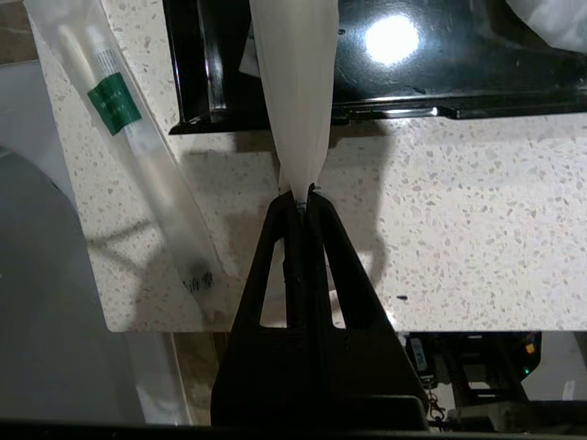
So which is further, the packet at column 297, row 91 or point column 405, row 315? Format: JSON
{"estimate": "point column 405, row 315"}

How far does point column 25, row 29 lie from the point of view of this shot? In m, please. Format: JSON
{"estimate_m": 0.488}

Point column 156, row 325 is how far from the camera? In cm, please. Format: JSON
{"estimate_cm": 28.2}

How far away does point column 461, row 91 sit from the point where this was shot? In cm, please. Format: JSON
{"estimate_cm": 20.8}

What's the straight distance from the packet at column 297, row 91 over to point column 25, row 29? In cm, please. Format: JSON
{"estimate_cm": 53.8}

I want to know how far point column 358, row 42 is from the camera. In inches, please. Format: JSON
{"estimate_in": 8.1}

